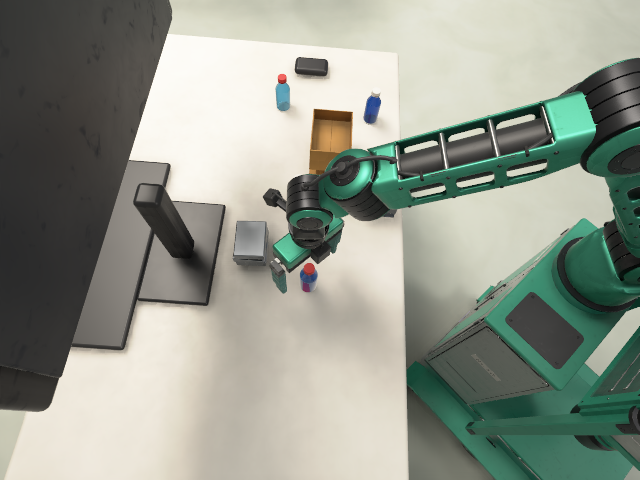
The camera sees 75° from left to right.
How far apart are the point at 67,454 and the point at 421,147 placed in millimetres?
1837

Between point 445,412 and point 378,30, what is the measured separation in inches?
81.19

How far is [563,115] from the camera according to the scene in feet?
1.536

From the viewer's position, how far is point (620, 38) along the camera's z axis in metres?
2.480

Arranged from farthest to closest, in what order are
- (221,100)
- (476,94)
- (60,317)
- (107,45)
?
1. (476,94)
2. (221,100)
3. (107,45)
4. (60,317)

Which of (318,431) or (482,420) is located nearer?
(318,431)

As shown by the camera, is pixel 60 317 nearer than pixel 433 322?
Yes

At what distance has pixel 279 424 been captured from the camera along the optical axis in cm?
84.6

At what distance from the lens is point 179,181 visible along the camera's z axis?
1073 mm

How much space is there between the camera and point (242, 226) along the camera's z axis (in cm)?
96.1

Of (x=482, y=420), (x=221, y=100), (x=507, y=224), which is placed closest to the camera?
(x=221, y=100)

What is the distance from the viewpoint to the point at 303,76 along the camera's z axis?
1.244m

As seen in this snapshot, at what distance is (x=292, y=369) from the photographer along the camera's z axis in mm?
892

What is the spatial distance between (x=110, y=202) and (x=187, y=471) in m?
0.543

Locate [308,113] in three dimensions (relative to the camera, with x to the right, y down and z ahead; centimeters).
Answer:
(-3.3, -36.1, 118.6)

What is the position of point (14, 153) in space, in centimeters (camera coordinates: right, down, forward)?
(-30.0, -8.5, 40.8)

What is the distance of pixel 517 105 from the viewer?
2220mm

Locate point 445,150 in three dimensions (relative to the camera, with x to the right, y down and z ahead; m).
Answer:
(0.158, -0.113, 0.523)

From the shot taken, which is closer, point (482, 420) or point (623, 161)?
point (623, 161)

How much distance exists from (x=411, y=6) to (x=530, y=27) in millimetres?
720

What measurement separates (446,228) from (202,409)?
1381mm

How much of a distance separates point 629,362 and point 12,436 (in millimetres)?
1859

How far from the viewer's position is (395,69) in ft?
4.179
